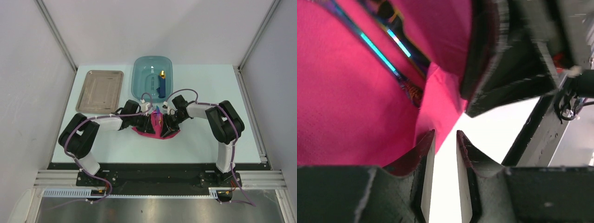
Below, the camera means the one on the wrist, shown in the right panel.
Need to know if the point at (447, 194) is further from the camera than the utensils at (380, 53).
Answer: Yes.
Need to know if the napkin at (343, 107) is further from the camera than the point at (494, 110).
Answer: No.
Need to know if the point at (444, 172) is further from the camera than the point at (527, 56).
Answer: Yes.
